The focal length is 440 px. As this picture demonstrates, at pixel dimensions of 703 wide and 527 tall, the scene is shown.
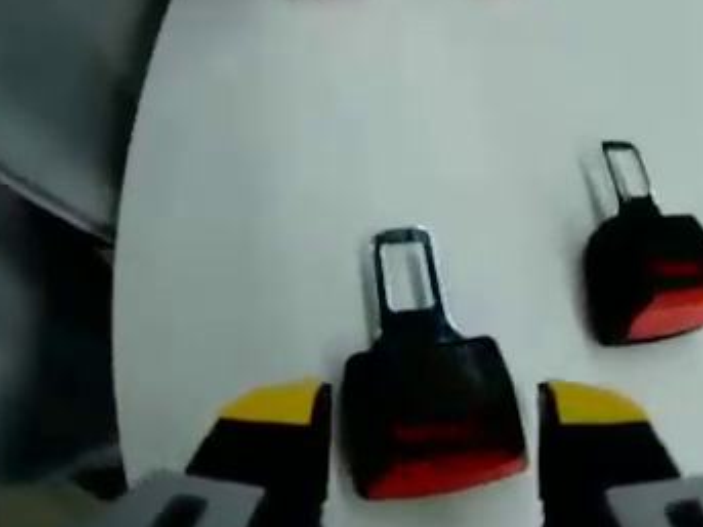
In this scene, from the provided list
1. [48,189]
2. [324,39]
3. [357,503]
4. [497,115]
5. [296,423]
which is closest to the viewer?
[296,423]

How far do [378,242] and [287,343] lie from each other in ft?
0.160

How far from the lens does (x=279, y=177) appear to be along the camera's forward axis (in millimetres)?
175

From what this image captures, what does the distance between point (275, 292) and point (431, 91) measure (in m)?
0.116

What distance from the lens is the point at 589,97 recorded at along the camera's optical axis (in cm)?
18.4

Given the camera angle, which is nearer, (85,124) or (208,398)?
(208,398)

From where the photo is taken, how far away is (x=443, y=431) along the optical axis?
0.369 feet

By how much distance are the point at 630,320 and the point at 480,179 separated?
83 millimetres

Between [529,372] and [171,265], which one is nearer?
[529,372]

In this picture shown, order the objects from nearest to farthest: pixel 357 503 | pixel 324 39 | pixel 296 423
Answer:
pixel 296 423, pixel 357 503, pixel 324 39

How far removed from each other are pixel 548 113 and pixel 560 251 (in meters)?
0.072

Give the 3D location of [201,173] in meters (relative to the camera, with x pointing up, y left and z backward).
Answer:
(0.037, 0.066, -0.178)

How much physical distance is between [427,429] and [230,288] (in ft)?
0.287

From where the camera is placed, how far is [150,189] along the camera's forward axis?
6.97 inches

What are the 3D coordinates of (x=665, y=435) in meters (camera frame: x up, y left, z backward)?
(-0.072, -0.114, -0.125)

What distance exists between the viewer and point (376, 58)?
7.81 inches

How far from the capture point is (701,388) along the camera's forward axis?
12.9 cm

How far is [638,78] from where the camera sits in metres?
0.189

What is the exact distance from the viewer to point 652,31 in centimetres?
20.5

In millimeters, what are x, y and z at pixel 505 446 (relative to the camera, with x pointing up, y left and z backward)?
(-54, -41, -111)

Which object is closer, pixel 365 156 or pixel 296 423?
pixel 296 423

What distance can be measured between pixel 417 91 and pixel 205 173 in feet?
0.339

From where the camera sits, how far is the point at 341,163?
0.578 ft
